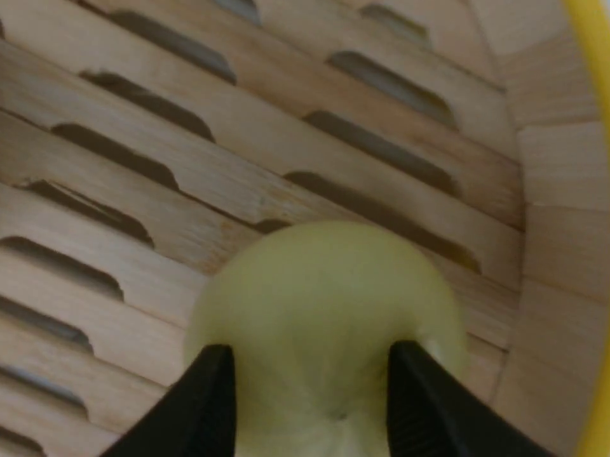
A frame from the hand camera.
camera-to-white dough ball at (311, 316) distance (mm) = 112
